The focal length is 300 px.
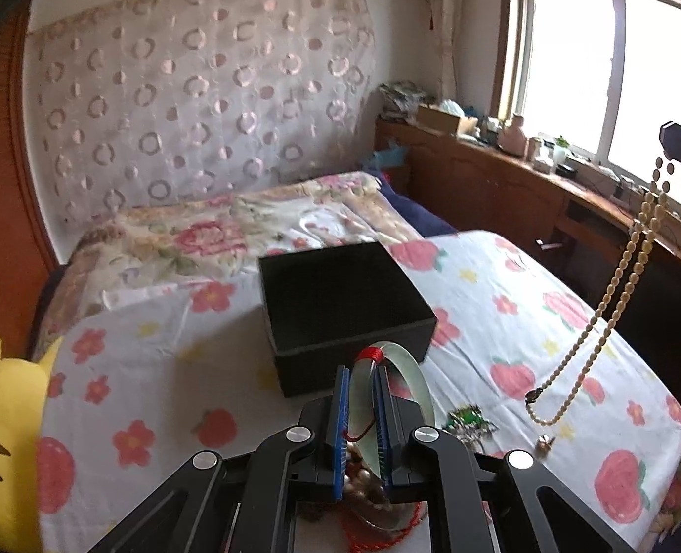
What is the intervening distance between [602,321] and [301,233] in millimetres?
867

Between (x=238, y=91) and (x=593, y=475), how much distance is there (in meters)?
2.134

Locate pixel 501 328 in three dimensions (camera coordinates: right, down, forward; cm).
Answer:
(17.5, 5.4, 29.6)

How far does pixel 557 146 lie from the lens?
121.5cm

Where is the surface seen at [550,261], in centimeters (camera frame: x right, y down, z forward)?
(83.2, -7.4, 100.2)

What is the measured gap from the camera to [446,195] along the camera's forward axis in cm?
169.0

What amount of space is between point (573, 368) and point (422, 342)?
0.618 feet

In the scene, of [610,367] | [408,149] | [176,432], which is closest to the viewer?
[176,432]

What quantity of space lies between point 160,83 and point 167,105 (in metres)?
0.161

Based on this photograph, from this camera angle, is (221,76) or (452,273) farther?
(221,76)

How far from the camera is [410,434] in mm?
74

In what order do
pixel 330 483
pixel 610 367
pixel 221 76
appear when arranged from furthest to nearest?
pixel 221 76 > pixel 610 367 > pixel 330 483

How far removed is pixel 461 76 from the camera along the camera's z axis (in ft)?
5.559

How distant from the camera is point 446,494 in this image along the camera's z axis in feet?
0.168

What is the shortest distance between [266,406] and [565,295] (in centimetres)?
40.9

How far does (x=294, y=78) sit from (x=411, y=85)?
91.4cm

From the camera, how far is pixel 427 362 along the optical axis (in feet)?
0.855

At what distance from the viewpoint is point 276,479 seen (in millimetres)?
58

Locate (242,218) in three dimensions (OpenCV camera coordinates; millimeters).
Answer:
(-376, -225, 1111)

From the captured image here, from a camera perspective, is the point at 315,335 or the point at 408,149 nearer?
the point at 315,335

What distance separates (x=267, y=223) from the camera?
3.510 feet

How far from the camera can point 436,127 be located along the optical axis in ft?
5.384

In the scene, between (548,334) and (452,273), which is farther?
(452,273)
